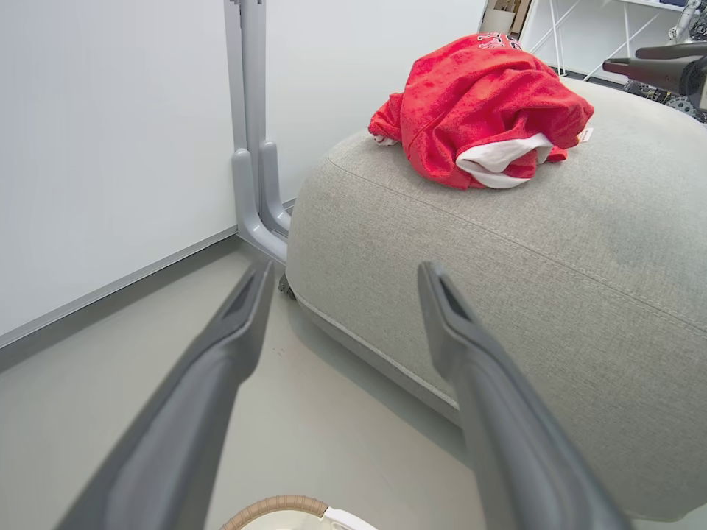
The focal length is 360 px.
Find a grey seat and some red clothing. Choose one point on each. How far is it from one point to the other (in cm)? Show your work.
Grey seat: pixel (608, 267), depth ≈ 32.3 cm
Red clothing: pixel (487, 116), depth ≈ 35.8 cm
Offset across the image ≈ 18.1 cm
Depth offset = 35.8 - 32.3 = 3.5 cm
Distance = √(offset across the image² + depth offset²) = √(18.1² + 3.5²) = 18.4 cm
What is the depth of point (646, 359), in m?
0.30
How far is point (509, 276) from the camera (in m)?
0.35
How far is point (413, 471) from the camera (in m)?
0.50
